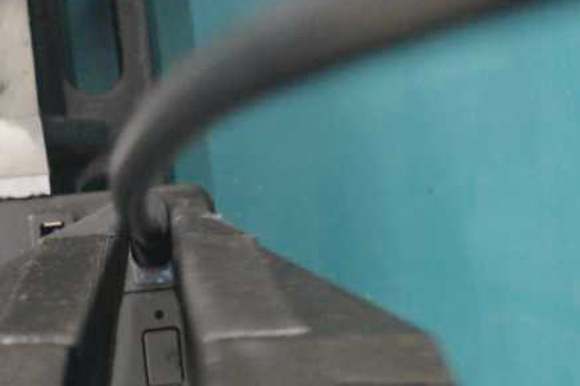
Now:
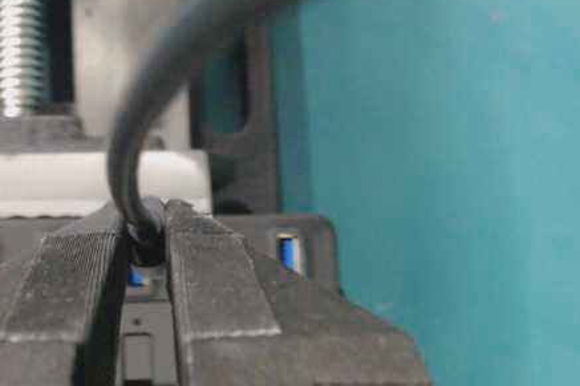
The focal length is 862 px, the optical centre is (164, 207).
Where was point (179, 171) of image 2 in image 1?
[10, 144]
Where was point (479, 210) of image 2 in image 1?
[407, 160]
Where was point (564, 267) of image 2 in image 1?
[511, 219]
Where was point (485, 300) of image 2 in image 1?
[420, 266]
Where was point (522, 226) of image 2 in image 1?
[458, 175]
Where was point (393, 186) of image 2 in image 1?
[303, 140]
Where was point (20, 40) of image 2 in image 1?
out of view
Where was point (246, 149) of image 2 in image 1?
[120, 110]
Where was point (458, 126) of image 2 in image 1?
[376, 64]
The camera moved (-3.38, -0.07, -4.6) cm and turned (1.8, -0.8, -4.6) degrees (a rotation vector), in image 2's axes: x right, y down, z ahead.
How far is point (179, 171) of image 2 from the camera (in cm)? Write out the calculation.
Match in image 1: (10, 144)
Lens distortion: small
Corrected for the turn = (10, 144) rotated by (-1.8, 0.8, 4.6) degrees = (27, 160)
Parallax in x = 27 - 179 = -152 px
Pixels from centre = 27 - 164 = -137 px
Depth = (focal length * move right - pixels from centre * move ahead) / parallax = (862 * (-3.38) - (-137) * (-4.6)) / (-152) = (-2913.56 - 630.2) / (-152) = -3543.76 / (-152) = 23.3 cm
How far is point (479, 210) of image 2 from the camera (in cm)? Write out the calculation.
Match in image 1: (407, 160)
Lens distortion: small
Corrected for the turn = (407, 160) rotated by (-1.8, 0.8, 4.6) degrees = (422, 207)
Parallax in x = 422 - 479 = -57 px
Pixels from centre = 422 - 164 = 258 px
Depth = (focal length * move right - pixels from centre * move ahead) / parallax = (862 * (-3.38) - 258 * (-4.6)) / (-57) = (-2913.56 - (-1186.8)) / (-57) = -1726.76 / (-57) = 30.3 cm
